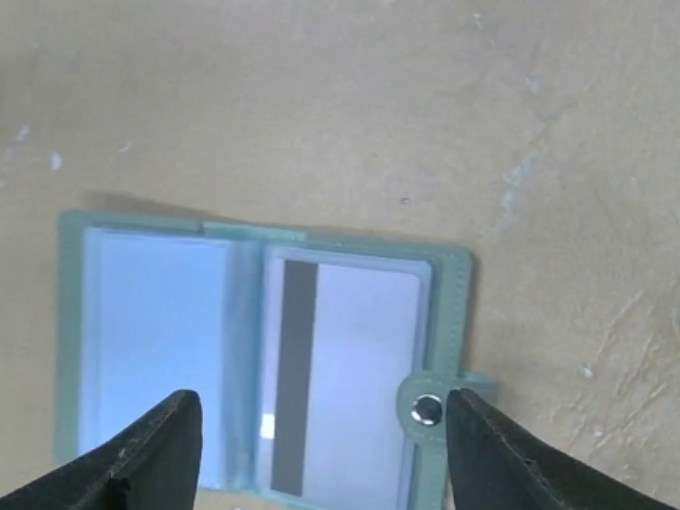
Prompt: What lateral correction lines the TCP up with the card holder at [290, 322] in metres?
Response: 0.012 metres left.

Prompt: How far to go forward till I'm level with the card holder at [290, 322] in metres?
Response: 0.072 metres.

